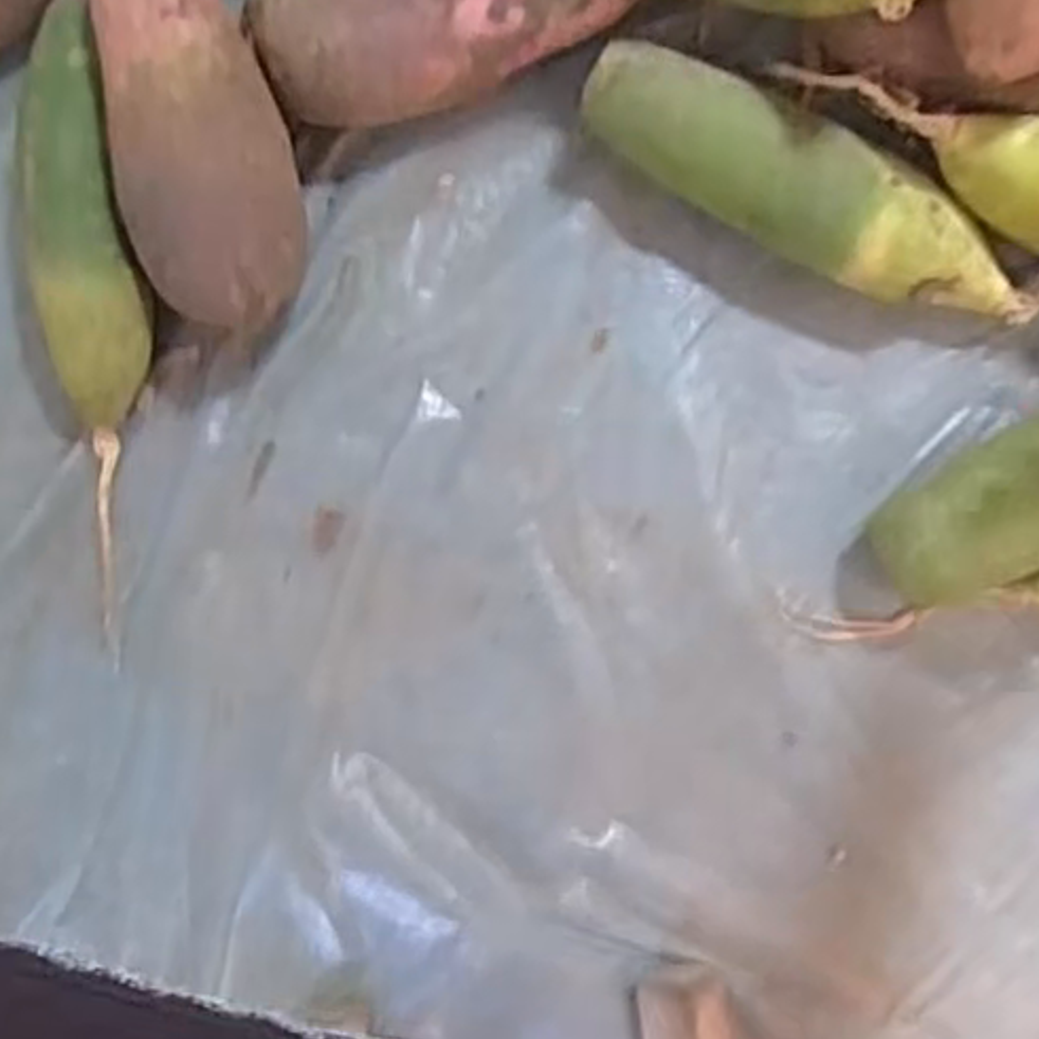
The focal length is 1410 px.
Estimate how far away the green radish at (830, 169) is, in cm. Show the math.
Endpoints: (592, 68), (1031, 317)
Physical span: about 22.0 cm
Span in pixels = sqrt((1031 - 592)^2 + (317 - 68)^2) = 505 px
Depth = focal length * physical span / span in pixels = 1410 * 22.0 / 505 = 61.4 cm
